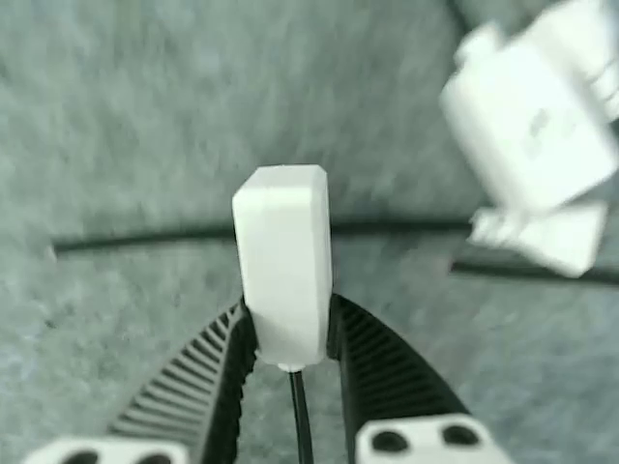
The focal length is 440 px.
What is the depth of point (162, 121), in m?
0.137
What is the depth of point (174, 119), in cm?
13.7
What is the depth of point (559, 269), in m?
0.155
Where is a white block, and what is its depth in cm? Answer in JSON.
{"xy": [282, 255], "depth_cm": 10.8}
